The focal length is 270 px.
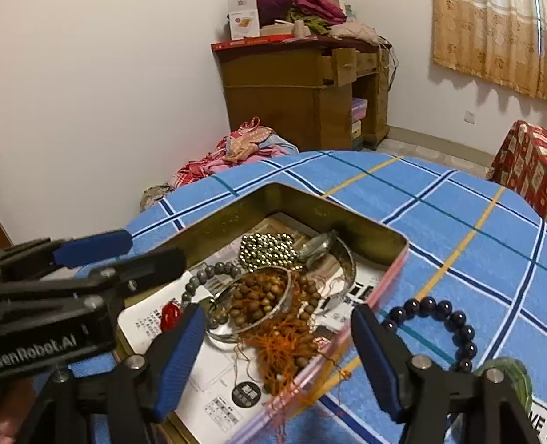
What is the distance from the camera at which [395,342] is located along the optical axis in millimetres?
82

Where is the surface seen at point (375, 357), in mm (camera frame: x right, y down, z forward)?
(35, 46, 80)

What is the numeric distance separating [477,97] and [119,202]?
7.598 ft

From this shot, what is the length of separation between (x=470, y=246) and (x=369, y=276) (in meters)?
0.12

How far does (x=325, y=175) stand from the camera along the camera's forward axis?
0.34m

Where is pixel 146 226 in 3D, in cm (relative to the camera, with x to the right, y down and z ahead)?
(-14.4, 0.3, 28.8)

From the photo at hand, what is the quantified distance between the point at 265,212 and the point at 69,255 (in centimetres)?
19.1

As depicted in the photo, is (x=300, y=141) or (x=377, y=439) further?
(x=300, y=141)

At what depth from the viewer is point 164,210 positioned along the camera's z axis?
0.31m

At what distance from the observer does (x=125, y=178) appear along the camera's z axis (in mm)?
1049

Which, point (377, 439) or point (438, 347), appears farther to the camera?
point (438, 347)

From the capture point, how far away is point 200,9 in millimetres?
990

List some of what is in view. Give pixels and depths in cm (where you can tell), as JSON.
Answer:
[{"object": "gold metal tin", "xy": [326, 213], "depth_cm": 23.7}, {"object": "green bangle", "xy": [514, 372]}, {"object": "dark bead bracelet", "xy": [446, 319]}, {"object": "orange tassel", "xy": [283, 352], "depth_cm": 14.6}]

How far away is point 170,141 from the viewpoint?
3.860 ft

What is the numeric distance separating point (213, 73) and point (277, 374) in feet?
4.63

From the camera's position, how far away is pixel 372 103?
5.375 ft

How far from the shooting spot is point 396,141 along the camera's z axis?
1.97 m

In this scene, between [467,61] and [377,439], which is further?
[467,61]
